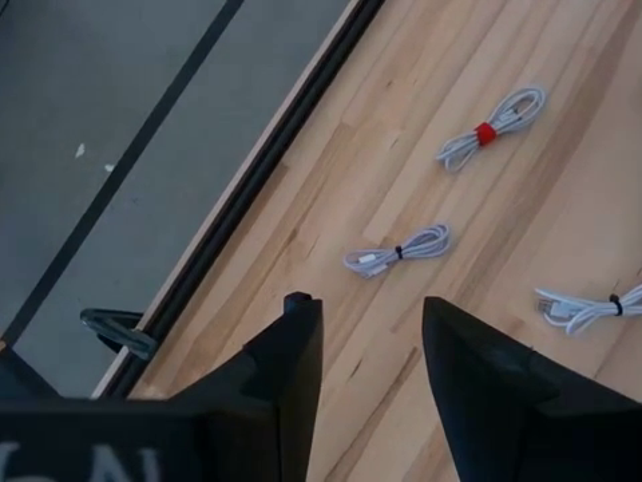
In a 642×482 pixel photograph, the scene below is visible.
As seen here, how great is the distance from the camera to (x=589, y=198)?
412mm

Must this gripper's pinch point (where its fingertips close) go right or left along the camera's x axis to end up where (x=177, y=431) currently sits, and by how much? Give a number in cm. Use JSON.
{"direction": "left", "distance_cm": 2.6}

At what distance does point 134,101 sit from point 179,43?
12.19 inches

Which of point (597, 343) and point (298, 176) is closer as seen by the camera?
point (597, 343)

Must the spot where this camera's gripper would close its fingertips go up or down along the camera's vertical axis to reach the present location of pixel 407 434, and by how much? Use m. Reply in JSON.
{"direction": "down", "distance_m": 0.166}

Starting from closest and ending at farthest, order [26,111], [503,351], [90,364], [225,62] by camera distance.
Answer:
[503,351], [90,364], [225,62], [26,111]

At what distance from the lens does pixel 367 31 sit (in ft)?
1.733

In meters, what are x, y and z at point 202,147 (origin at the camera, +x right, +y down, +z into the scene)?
(-0.456, -0.359, 1.695)

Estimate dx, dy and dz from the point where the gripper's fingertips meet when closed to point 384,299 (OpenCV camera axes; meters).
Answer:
(0.051, 0.040, 0.338)

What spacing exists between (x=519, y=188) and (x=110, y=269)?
1.630m

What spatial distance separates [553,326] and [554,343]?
16mm

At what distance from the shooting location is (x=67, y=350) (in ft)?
5.489

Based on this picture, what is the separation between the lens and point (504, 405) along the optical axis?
6.5cm

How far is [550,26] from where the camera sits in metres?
0.464

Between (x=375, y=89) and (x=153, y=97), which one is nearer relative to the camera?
(x=375, y=89)

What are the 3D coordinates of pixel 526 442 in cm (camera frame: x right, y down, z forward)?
(2.9, 2.9, 6.0)

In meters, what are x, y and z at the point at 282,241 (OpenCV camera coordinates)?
(-0.043, 0.001, 0.495)

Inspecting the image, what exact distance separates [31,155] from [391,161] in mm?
2025

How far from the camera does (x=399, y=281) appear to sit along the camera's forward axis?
446mm

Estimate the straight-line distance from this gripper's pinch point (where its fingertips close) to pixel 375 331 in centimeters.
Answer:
34.3

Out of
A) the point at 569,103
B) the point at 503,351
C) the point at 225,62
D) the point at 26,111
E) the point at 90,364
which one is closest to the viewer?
the point at 503,351

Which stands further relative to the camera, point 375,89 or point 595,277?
point 375,89

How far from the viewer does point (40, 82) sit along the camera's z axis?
204.1 centimetres

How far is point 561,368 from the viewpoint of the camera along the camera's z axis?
2.67 inches

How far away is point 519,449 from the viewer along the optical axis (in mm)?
61

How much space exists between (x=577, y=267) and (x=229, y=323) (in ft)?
1.199

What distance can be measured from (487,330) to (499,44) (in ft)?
1.599
